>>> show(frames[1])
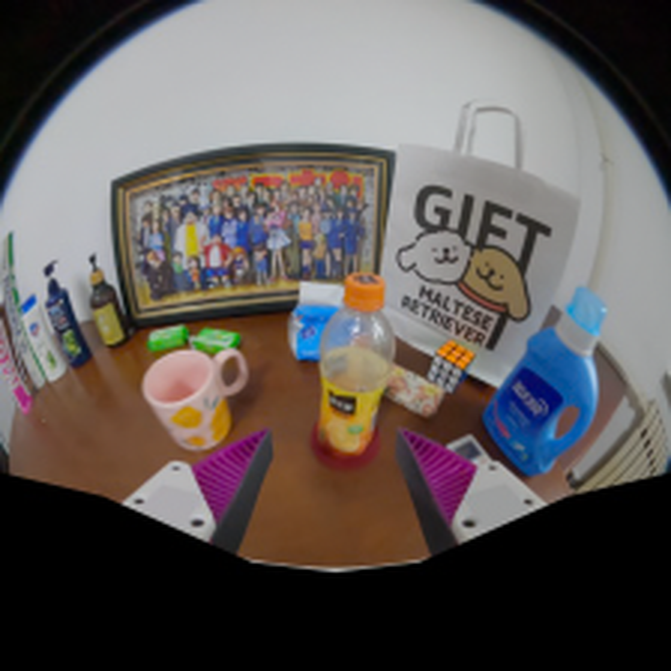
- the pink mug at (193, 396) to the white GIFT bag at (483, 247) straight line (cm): 42.1
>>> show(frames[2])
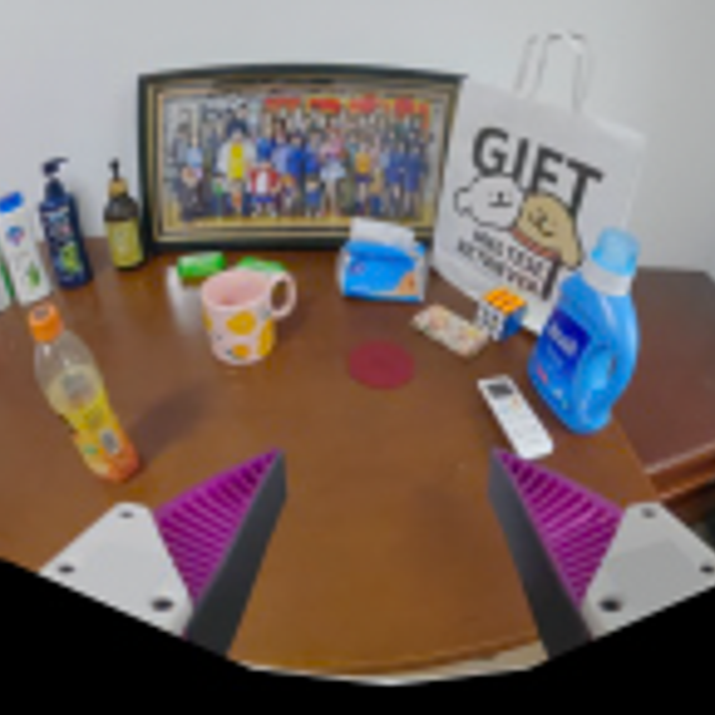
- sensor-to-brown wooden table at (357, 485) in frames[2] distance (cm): 44.8
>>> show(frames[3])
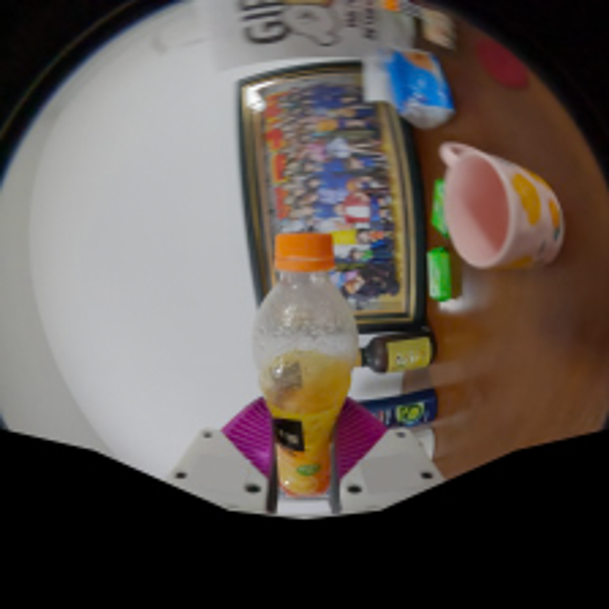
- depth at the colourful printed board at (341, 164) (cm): 39.4
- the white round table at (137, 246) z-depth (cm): 52.6
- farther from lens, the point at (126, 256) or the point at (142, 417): point at (142, 417)
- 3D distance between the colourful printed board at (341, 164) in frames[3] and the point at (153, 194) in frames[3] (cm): 48.0
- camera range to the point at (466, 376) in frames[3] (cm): 29.7
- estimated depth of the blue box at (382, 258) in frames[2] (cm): 67.9
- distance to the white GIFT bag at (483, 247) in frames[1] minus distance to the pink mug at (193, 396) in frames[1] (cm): 8.5
